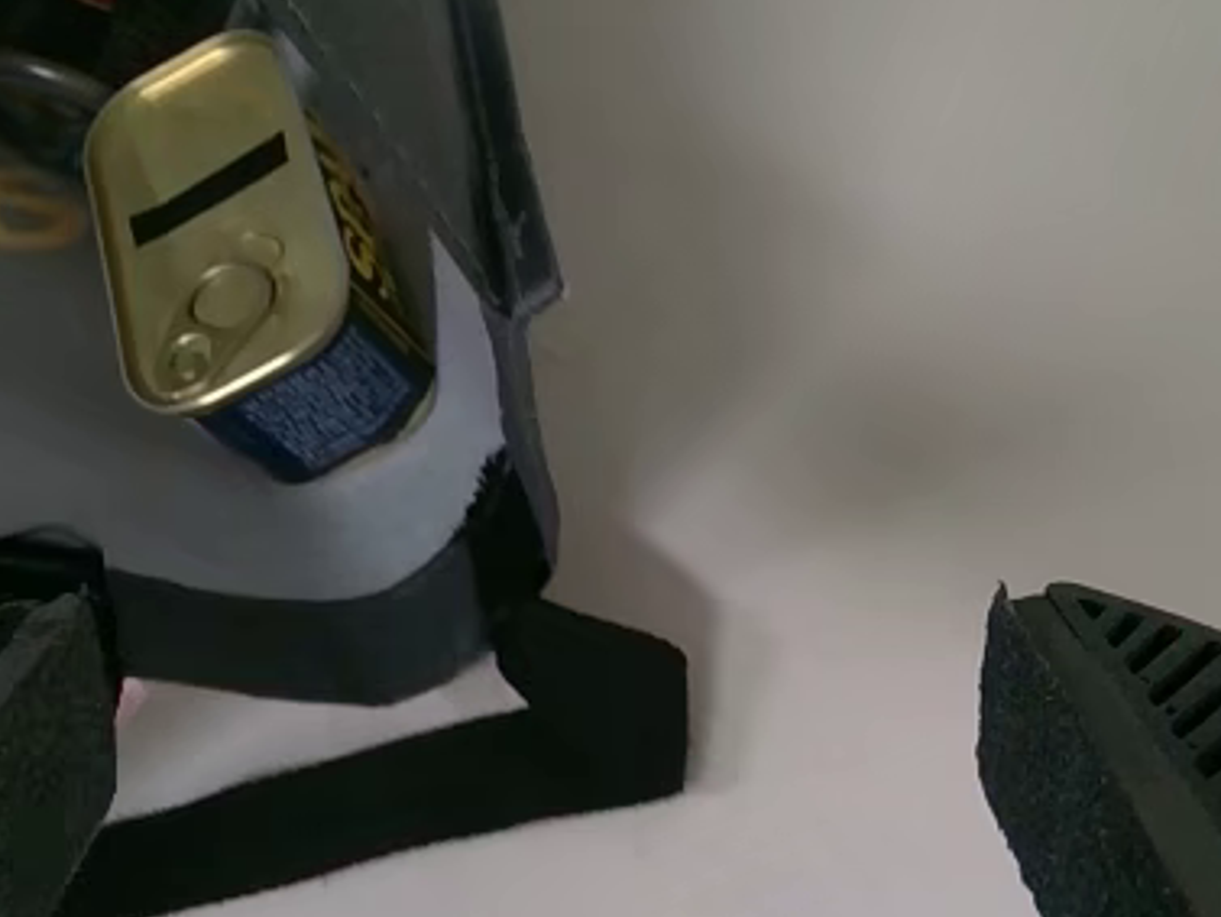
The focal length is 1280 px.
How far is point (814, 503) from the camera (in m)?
0.268
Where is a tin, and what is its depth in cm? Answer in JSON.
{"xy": [257, 306], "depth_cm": 27.3}
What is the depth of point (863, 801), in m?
0.244
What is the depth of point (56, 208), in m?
0.363
